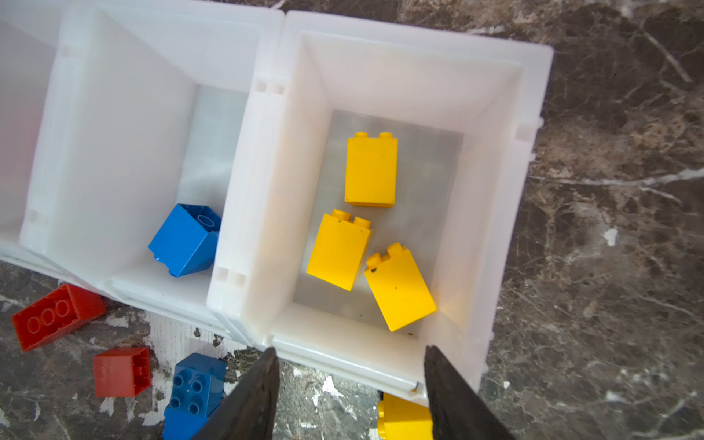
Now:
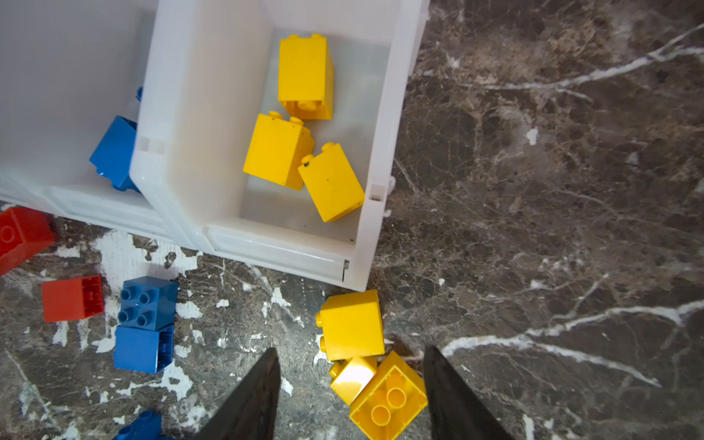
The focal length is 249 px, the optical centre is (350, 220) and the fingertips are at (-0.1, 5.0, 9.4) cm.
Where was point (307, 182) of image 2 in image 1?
[374, 289]
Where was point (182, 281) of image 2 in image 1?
[231, 360]
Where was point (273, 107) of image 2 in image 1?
[337, 205]
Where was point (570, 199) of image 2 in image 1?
[653, 307]
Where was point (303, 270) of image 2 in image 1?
[366, 379]
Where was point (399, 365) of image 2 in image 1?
out of view
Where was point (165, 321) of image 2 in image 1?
[214, 403]
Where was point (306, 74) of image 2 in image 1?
[375, 176]
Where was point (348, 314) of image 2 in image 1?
[412, 429]
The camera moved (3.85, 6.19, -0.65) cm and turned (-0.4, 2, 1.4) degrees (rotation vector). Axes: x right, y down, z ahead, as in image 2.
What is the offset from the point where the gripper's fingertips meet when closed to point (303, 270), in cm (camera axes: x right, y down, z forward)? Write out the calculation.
In image 1: (366, 379)
Lens distortion: small
With the camera's turn undone = (366, 379) rotated by (0.4, -2, -1.4) degrees = (361, 376)
Parallax in y = 376 - 270 = 106 px
Pixels from centre = 376 - 220 = 156 px
Depth = (focal length * move down - pixels from centre * move ahead) / parallax = (249 * 6.19 - 156 * (-0.65)) / 106 = (1541.31 - (-101.4)) / 106 = 1642.71 / 106 = 15.5 cm
Right of the camera: about -3.0 cm
Down from the camera: about 2.9 cm
From the fingertips = (right, down, depth) - fingertips = (-3.0, 2.9, 15.5) - (-0.1, 5.0, 9.4) = (-2.9, -2.1, 6.1) cm
Between the fingers? no
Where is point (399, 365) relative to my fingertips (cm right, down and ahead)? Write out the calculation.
In image 1: out of view, so can't triangulate
Estimated depth: about 17.2 cm
Right of the camera: about 3.4 cm
Down from the camera: about 9.4 cm
From the fingertips = (right, down, depth) - fingertips = (3.4, 9.4, 17.2) - (-0.1, 5.0, 9.4) = (3.5, 4.4, 7.8) cm
Between the fingers? no
